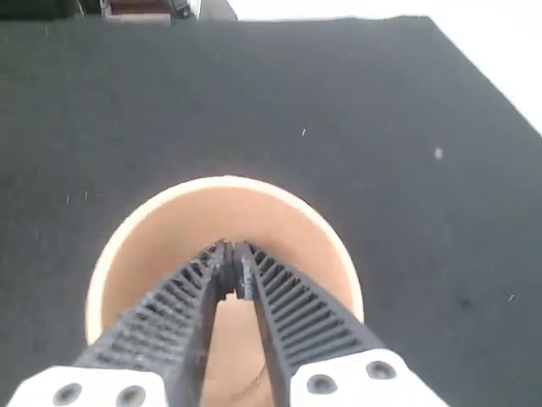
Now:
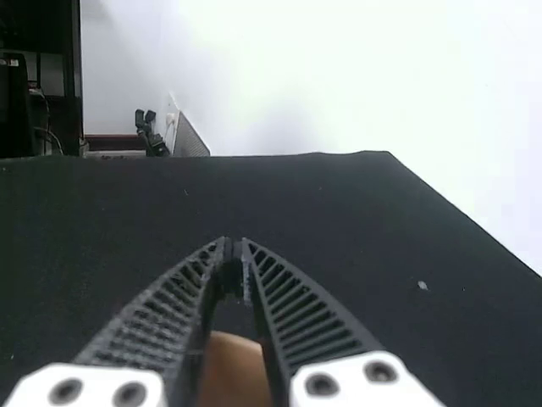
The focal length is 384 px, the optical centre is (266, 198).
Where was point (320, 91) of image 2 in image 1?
out of view
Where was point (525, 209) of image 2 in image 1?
out of view
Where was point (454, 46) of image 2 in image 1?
out of view
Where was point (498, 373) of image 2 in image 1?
[481, 239]
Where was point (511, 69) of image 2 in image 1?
out of view
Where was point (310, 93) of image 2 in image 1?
out of view
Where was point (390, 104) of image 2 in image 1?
out of view
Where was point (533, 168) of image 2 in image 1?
out of view
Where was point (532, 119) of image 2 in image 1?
out of view
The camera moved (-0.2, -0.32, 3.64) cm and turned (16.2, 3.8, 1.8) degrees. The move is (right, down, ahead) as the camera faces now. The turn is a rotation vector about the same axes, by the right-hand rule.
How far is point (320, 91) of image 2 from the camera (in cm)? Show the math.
Same point in image 1: out of view, so can't triangulate
Depth ≈ 62.6 cm
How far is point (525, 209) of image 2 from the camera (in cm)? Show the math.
Same point in image 1: out of view, so can't triangulate
Depth ≈ 40.2 cm
